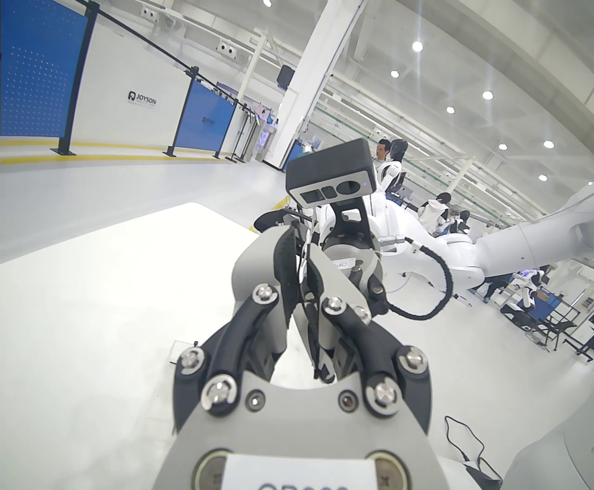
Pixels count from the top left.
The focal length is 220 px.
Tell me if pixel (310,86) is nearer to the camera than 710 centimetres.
yes
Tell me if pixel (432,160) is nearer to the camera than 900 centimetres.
yes
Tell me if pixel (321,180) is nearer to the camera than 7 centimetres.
no
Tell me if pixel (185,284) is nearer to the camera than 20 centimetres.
no
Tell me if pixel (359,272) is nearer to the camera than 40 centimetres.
yes
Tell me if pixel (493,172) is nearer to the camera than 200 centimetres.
no
